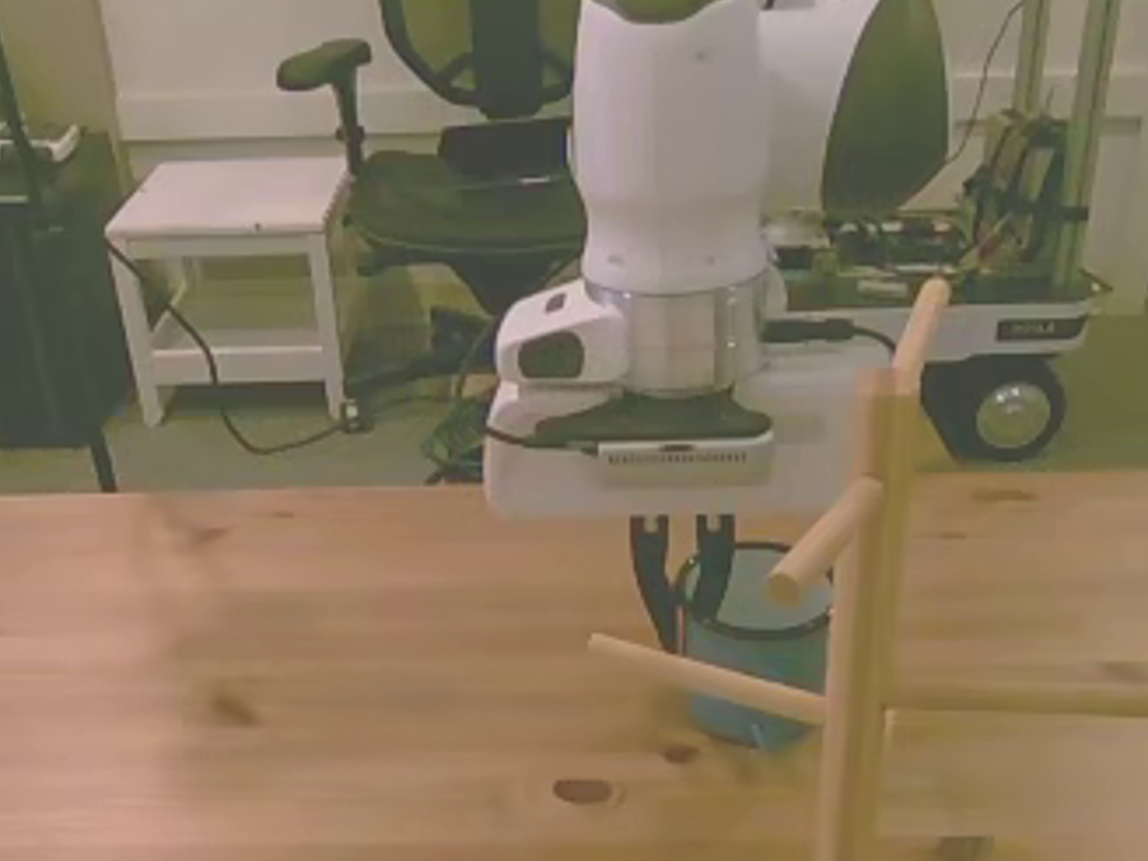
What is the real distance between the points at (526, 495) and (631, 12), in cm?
23.6
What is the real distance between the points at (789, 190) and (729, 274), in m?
0.085
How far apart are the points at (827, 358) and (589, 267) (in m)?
0.125
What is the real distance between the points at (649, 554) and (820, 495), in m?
0.094
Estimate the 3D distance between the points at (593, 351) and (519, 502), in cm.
9.9
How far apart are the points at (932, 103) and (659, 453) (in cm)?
20.5
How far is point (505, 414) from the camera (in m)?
0.677
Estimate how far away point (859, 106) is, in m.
0.638
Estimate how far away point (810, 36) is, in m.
0.646
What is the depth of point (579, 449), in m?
0.687
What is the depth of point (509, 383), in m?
0.665
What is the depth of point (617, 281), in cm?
62.2
